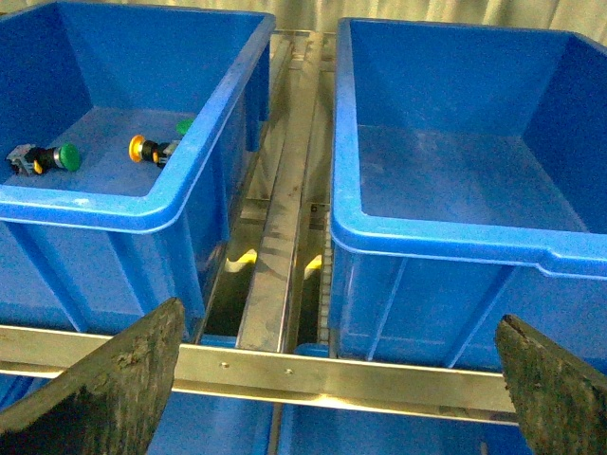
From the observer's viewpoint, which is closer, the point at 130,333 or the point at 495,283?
the point at 130,333

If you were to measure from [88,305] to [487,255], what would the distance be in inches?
11.37

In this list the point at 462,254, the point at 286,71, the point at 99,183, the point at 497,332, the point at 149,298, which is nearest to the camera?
the point at 497,332

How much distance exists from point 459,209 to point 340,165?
1.007ft

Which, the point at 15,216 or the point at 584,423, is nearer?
the point at 584,423

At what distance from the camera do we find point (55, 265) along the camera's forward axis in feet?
0.871

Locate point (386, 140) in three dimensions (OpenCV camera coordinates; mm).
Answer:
(140, -155, 637)

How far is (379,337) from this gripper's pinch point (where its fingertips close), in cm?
21.2

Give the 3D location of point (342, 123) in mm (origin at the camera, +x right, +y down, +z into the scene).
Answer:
(33, -91, 314)

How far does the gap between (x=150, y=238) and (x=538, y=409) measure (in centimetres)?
21.6

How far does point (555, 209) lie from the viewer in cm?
51.1

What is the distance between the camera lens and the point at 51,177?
50.1 centimetres

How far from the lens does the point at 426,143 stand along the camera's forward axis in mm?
631

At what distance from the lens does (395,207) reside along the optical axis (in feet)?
1.669

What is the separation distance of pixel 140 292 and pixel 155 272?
0.99 inches

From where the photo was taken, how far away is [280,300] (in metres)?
0.340

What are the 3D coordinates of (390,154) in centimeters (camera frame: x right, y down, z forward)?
(13.9, -12.4, 60.4)

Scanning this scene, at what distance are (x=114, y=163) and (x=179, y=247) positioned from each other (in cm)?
34.2

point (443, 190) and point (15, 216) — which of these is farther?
point (443, 190)

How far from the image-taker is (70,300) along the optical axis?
0.952 ft

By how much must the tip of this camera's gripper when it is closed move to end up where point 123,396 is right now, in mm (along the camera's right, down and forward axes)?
(-41, 8, -35)

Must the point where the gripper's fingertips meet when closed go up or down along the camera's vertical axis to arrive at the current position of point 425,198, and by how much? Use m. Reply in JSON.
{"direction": "up", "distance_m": 0.069}

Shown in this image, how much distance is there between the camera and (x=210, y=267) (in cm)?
36.0

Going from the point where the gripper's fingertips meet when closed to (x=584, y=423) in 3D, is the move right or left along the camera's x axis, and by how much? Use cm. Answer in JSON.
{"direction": "right", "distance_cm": 4.4}

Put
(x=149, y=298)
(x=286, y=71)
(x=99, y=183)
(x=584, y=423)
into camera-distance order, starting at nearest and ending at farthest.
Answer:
(x=584, y=423) → (x=149, y=298) → (x=99, y=183) → (x=286, y=71)

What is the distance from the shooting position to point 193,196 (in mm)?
270

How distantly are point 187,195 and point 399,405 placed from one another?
0.246m
